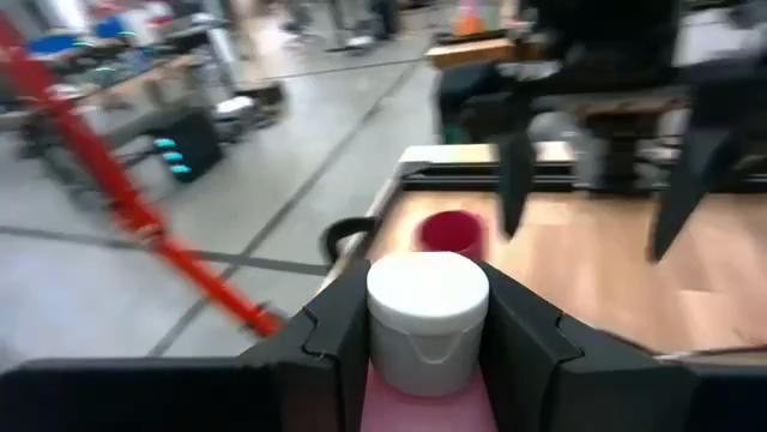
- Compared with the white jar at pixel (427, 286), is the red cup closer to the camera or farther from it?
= farther
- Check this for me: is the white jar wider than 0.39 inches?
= yep
